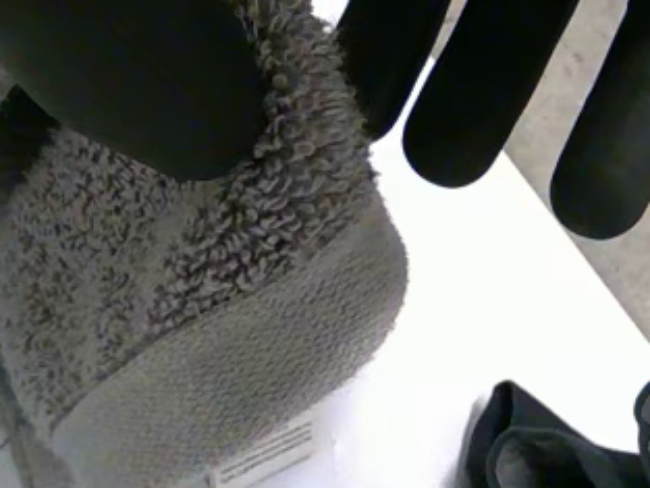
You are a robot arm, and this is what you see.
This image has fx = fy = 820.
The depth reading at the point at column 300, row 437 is 283 mm.
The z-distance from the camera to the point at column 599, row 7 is 558 mm.
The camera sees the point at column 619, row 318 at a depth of 589 mm.
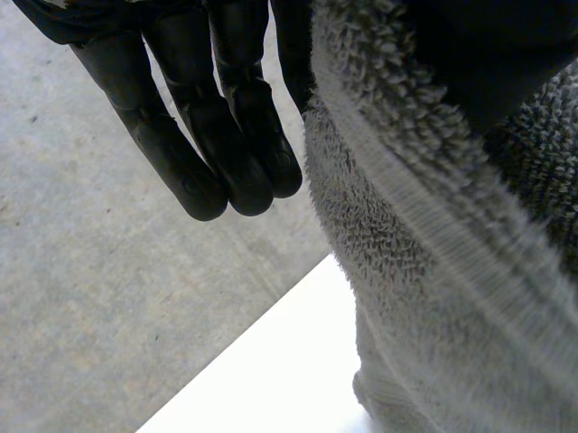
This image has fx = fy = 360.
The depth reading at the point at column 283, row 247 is 698 mm.
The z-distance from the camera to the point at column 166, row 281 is 609 mm.
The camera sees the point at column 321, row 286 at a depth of 631 mm.
